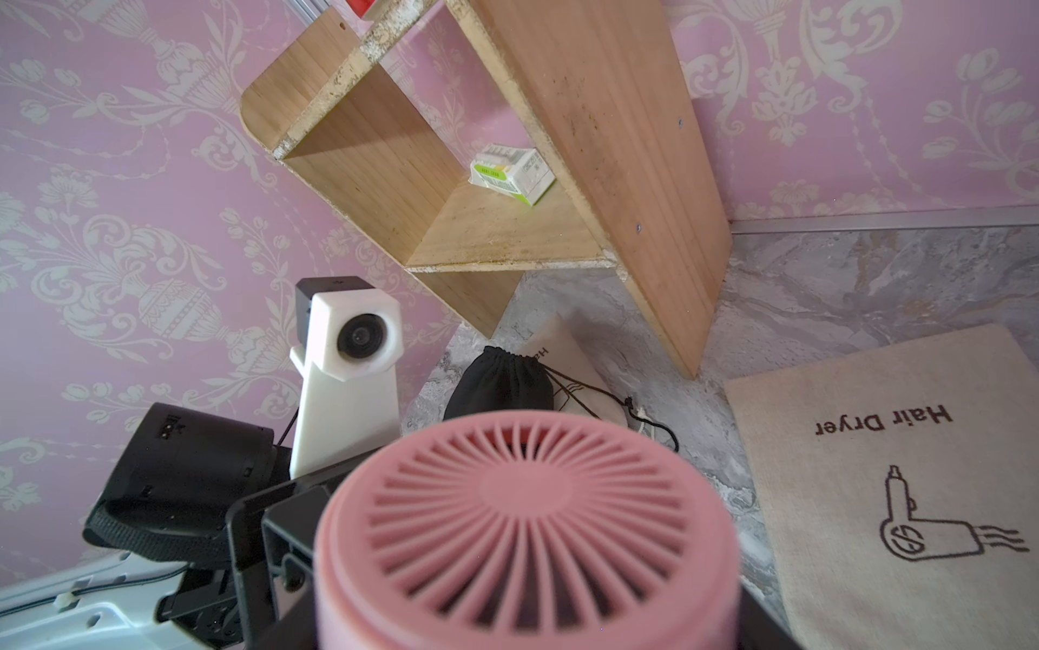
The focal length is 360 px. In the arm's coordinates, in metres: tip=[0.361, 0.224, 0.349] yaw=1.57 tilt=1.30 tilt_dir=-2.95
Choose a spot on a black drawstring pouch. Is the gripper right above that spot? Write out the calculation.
Black drawstring pouch: pixel (497, 385)
Going straight down, the gripper lands at: (522, 527)
Offset right in the picture ≈ -0.163 m
Offset up in the picture ≈ 0.215 m
Picture right, in the arm's axes = (cos(yaw), sin(yaw)) = (cos(1.57), sin(1.57)) = (0.001, 1.000)
Picture up, in the arm's axes = (-sin(yaw), cos(yaw)) = (-1.000, 0.001)
Move = offset right · picture right + offset up · picture up = -0.163 · (0.001, 1.000) + 0.215 · (-1.000, 0.001) = (-0.215, -0.163) m
New position = tip + move = (0.361, 0.224) + (-0.215, -0.163) = (0.146, 0.061) m
Length of the move = √((-0.215)² + (-0.163)²) = 0.270 m
Lined up (within 0.02 m)? 0.270 ≥ 0.02, so no
